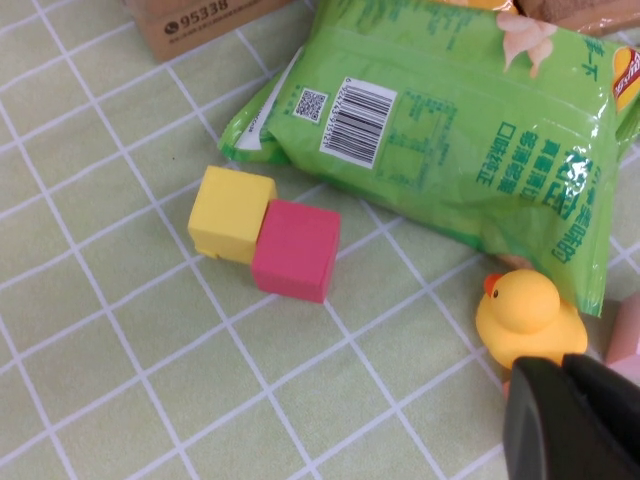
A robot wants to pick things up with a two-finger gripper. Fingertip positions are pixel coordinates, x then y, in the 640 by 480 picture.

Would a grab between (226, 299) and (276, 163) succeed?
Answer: No

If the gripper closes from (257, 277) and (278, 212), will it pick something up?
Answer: No

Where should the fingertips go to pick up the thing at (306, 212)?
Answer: [[246, 306], [288, 186]]

